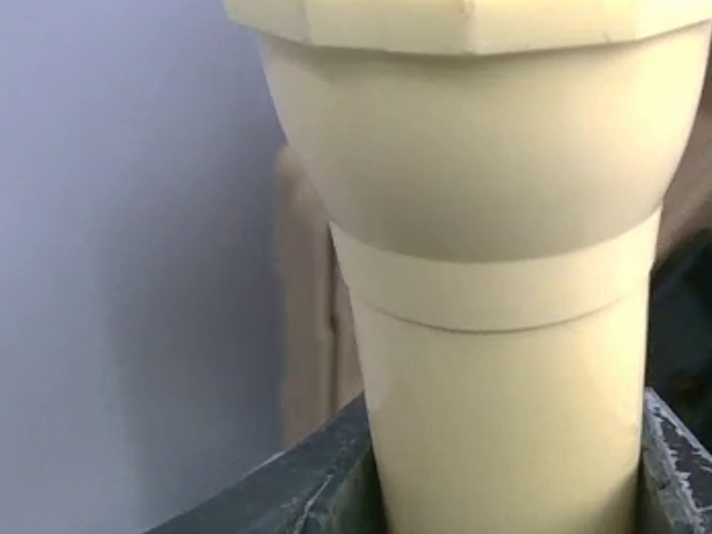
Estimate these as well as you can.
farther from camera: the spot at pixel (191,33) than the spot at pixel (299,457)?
Yes.
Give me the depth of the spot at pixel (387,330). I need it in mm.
95 mm.
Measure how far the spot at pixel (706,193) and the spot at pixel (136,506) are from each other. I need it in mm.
449 mm.
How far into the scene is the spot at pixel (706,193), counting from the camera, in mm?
628 mm.
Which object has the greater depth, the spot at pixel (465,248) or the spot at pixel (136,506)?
The spot at pixel (136,506).
